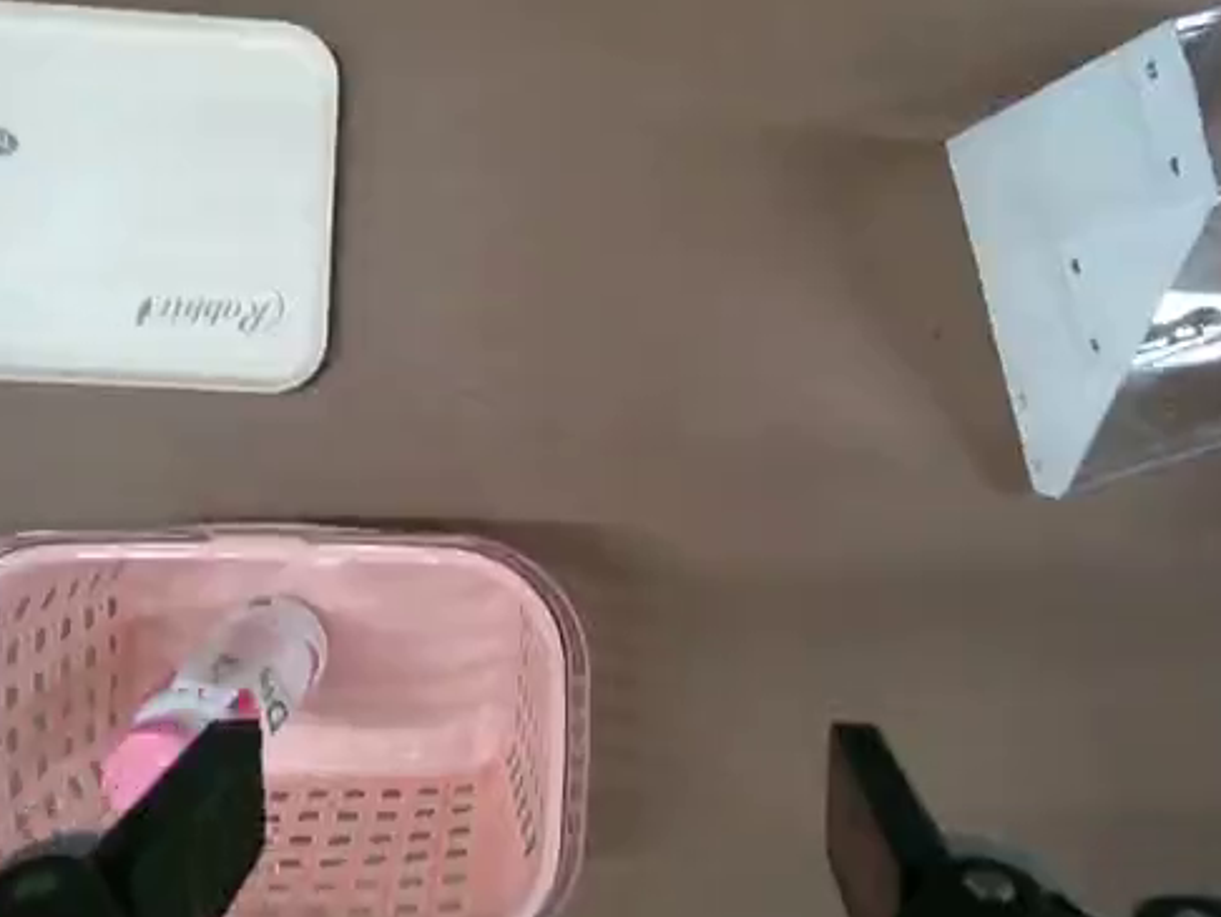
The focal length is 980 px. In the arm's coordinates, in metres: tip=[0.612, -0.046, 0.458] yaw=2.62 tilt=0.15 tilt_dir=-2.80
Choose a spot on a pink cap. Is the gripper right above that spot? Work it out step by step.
Pink cap: pixel (129, 772)
Going straight down, the gripper lands at: (535, 490)
Offset right in the image ≈ -0.167 m
Offset up in the image ≈ -0.094 m
Image right, in the arm's axes = (cos(yaw), sin(yaw)) = (cos(2.62), sin(2.62)) = (-0.867, 0.498)
Image up, in the arm's axes = (-sin(yaw), cos(yaw)) = (-0.498, -0.867)
Move = offset right × image right + offset up × image up = -0.167 × (-0.867, 0.498) + (-0.094) × (-0.498, -0.867) = (0.192, -0.002) m
Target = tip + move = (0.612, -0.046) + (0.192, -0.002) = (0.804, -0.048) m
Distance to move = √(0.192² + (-0.002)²) = 0.192 m
Lined up (within 0.02 m)? 0.192 ≥ 0.02, so no
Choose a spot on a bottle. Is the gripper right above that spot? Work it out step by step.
Bottle: pixel (262, 656)
Going straight down, the gripper lands at: (535, 490)
Offset right in the image ≈ -0.141 m
Offset up in the image ≈ -0.074 m
Image right, in the arm's axes = (cos(yaw), sin(yaw)) = (cos(2.62), sin(2.62)) = (-0.867, 0.498)
Image up, in the arm's axes = (-sin(yaw), cos(yaw)) = (-0.498, -0.867)
Move = offset right × image right + offset up × image up = -0.141 × (-0.867, 0.498) + (-0.074) × (-0.498, -0.867) = (0.159, -0.006) m
Target = tip + move = (0.612, -0.046) + (0.159, -0.006) = (0.771, -0.052) m
Distance to move = √(0.159² + (-0.006)²) = 0.159 m
Lined up (within 0.02 m)? 0.159 ≥ 0.02, so no
